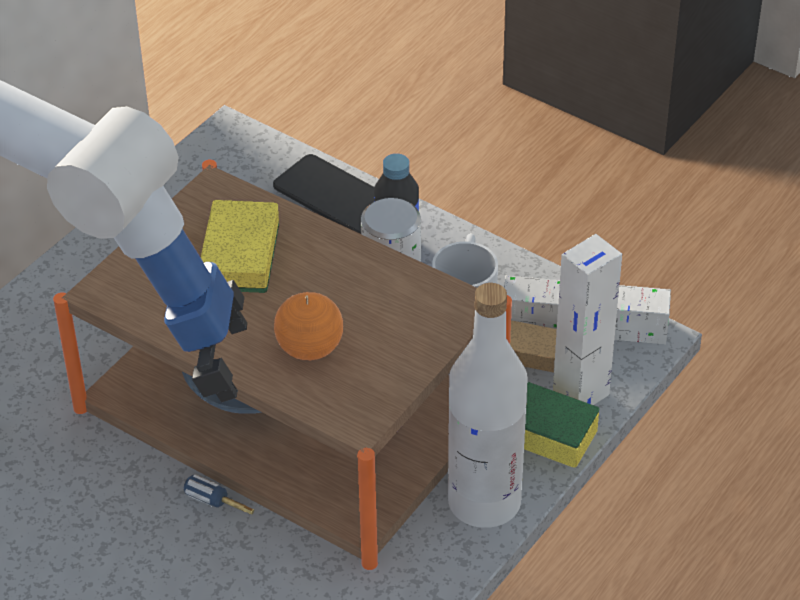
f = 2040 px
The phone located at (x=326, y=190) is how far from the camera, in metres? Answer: Approximately 2.45 m.
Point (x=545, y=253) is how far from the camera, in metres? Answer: Approximately 3.25 m.
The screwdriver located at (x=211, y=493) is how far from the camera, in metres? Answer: Approximately 2.10 m.
